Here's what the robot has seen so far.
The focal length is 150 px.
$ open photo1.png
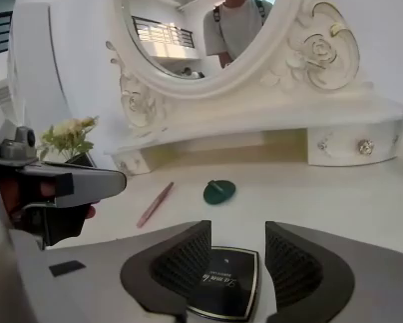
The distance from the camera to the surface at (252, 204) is 0.201 m.
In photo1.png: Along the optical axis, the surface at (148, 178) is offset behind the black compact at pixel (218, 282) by 0.285 m.
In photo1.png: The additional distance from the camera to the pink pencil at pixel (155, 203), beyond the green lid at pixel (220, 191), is 0.046 m.
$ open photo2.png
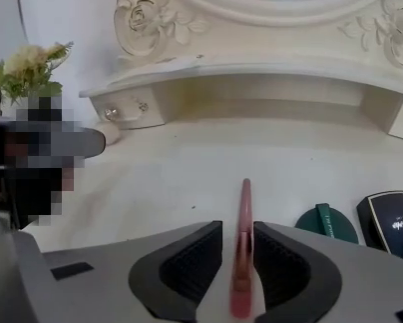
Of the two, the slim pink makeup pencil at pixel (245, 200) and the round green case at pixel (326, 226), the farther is the slim pink makeup pencil.
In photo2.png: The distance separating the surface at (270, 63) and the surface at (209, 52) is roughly 0.155 m.
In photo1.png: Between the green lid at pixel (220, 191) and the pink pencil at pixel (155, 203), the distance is 0.128 m.
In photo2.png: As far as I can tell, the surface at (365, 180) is 0.100 m from the camera.
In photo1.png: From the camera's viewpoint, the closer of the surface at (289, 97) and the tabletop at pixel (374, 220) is the tabletop at pixel (374, 220).
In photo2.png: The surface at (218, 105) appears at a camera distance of 0.282 m.
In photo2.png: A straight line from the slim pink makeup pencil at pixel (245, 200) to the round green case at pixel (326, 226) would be 0.069 m long.
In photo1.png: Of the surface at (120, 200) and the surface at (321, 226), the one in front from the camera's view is the surface at (321, 226).
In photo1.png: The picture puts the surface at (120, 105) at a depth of 0.519 m.
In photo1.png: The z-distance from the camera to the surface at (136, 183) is 0.401 m.
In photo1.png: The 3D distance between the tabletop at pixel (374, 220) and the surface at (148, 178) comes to 0.445 m.
